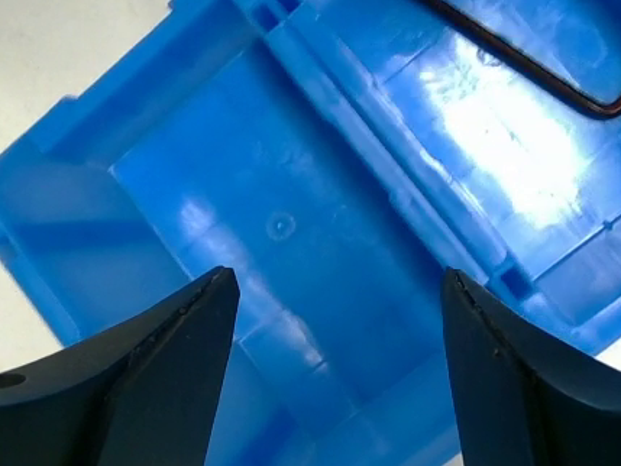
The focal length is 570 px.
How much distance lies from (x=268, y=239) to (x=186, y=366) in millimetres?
219

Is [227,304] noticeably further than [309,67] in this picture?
No

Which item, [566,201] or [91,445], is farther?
[566,201]

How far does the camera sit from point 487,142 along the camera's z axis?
0.979 feet

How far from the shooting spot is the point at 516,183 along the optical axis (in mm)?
295

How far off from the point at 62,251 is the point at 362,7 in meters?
0.20

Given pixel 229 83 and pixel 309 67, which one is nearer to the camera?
pixel 309 67

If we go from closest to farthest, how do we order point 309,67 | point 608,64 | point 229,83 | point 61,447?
point 61,447, point 309,67, point 608,64, point 229,83

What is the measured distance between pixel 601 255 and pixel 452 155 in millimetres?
93

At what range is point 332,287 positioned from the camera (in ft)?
1.05

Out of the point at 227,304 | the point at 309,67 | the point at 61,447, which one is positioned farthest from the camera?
the point at 309,67

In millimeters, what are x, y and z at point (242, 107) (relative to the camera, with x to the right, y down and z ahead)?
(-39, -72, 331)

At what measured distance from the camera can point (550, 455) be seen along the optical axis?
0.217 feet

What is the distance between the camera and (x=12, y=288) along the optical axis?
1.222ft

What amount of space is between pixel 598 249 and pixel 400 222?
0.345 feet

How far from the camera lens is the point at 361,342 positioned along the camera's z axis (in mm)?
318

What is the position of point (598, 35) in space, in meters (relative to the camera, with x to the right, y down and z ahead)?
(0.152, -0.105, 0.283)

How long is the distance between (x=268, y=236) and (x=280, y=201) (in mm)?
21

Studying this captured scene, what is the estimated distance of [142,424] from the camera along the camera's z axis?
91 mm

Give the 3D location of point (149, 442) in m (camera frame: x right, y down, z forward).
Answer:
(-0.026, 0.034, 0.095)

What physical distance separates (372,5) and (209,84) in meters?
0.10

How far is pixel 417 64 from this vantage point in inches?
12.04

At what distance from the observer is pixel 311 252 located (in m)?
0.32
